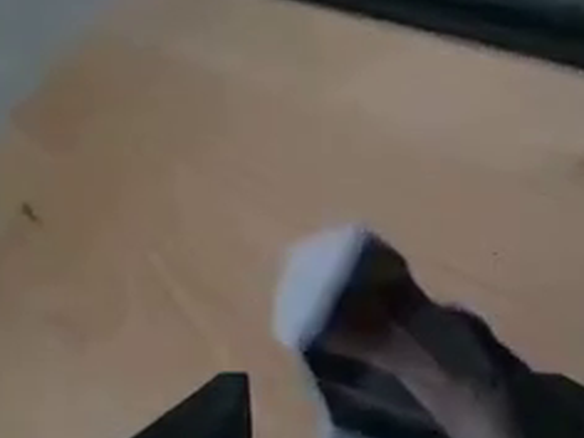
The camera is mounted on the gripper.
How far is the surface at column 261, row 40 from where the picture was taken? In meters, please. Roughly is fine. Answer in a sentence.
The surface at column 261, row 40 sits 0.24 m from the camera.
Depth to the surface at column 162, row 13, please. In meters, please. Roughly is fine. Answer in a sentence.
The image puts the surface at column 162, row 13 at a depth of 0.27 m.
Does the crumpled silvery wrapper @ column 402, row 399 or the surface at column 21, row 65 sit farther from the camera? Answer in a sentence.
Between the crumpled silvery wrapper @ column 402, row 399 and the surface at column 21, row 65, the greater distance from the camera belongs to the surface at column 21, row 65.
